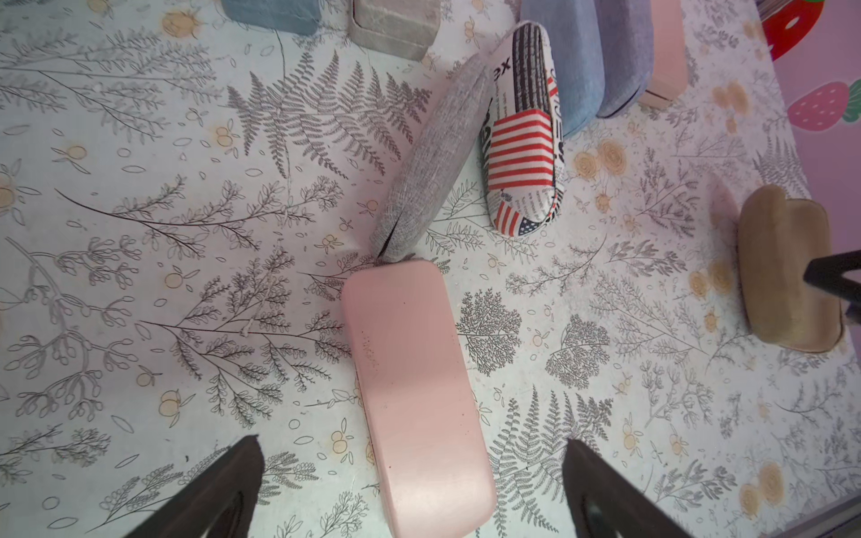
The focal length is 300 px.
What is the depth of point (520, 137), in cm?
22.1
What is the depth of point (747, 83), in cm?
42.5
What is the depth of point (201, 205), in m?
0.196
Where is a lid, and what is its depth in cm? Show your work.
Position in the image: (405, 19)
Edges: (356, 22), (439, 22)
Span in the image = 439 - 356 = 83 px
Real span ≈ 6.4 cm
Depth = focal length × real span / span in the image = 300 × 6.4 / 83 = 23.1 cm
